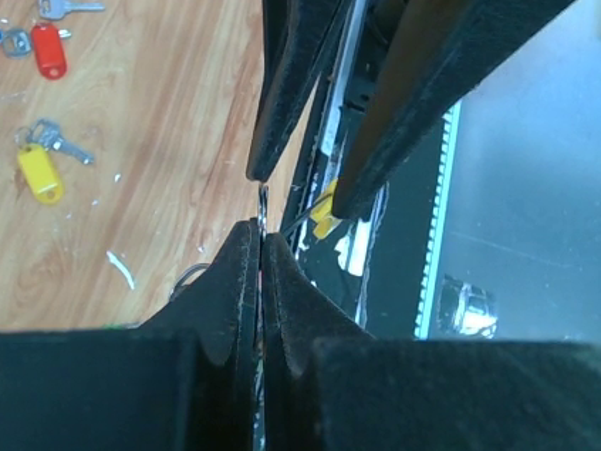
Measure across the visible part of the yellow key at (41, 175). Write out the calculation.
Actual span ≈ 5.0 cm
Edges: (25, 145), (56, 203)
Span in the image = √((56 − 25)² + (203 − 145)²) = 66 px
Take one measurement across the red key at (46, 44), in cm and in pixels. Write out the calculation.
Actual span ≈ 4.7 cm
Edges: (41, 23), (55, 78)
Span in the image = √((55 − 41)² + (78 − 23)²) = 57 px
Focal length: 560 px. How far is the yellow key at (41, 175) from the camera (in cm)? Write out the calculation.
Depth = focal length × actual span ÷ span in the image = 560 × 5.0 ÷ 66 = 42.4 cm
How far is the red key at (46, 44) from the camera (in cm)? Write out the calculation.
Depth = focal length × actual span ÷ span in the image = 560 × 4.7 ÷ 57 = 46.2 cm
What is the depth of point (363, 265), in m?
0.471
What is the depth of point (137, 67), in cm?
46.7
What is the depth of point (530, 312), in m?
0.503
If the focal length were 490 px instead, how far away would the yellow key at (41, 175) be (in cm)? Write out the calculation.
Depth = focal length × actual span ÷ span in the image = 490 × 5.0 ÷ 66 = 37.1 cm
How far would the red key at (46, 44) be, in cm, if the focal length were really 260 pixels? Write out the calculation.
Depth = focal length × actual span ÷ span in the image = 260 × 4.7 ÷ 57 = 21.4 cm
